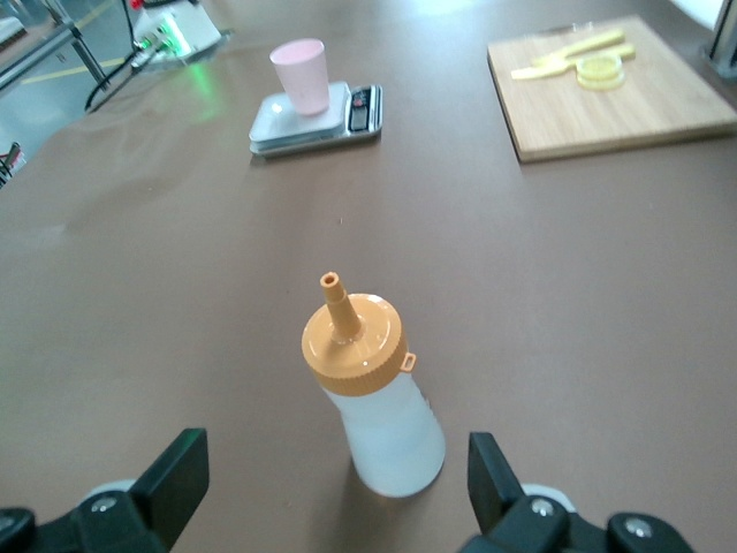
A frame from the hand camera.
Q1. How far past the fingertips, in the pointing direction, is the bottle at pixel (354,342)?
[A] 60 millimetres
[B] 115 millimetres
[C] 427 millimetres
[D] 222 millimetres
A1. A

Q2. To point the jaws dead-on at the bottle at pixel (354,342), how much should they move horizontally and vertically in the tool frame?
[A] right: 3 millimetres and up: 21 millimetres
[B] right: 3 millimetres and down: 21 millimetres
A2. A

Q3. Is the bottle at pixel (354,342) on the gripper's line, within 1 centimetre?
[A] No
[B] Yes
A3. A

